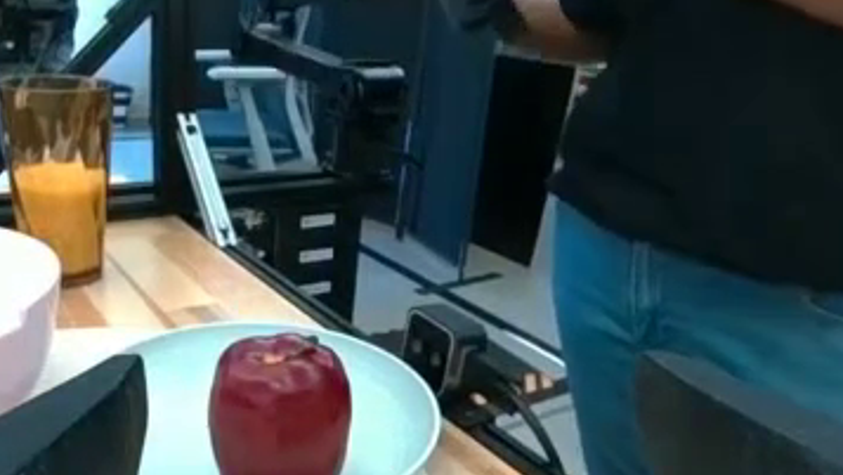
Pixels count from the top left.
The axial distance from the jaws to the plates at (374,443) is 26.2cm.
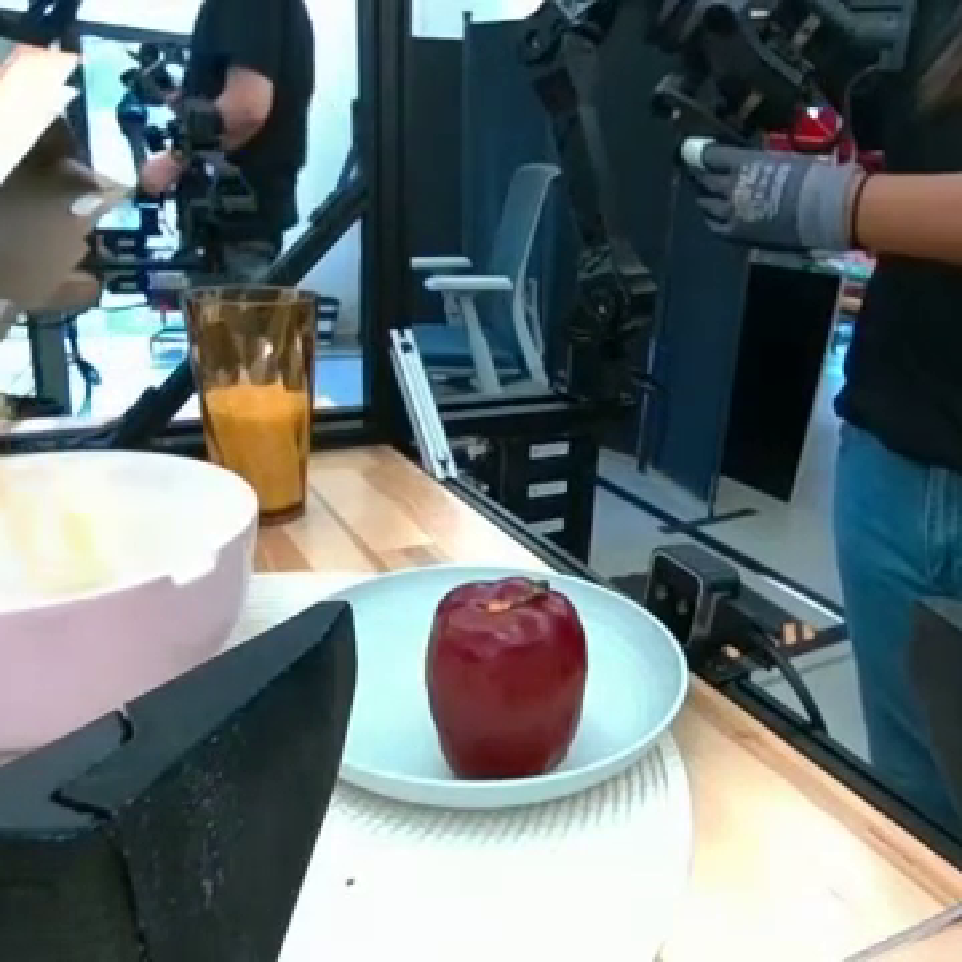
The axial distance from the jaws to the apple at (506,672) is 18.6cm.
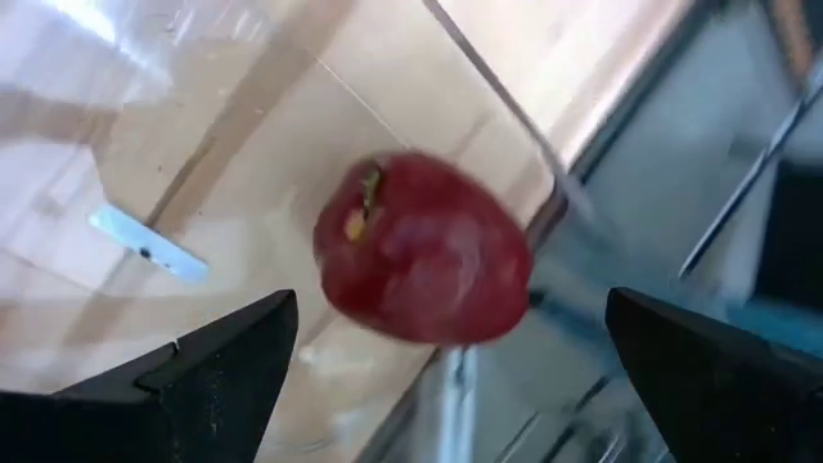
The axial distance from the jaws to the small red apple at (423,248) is 1.2cm.
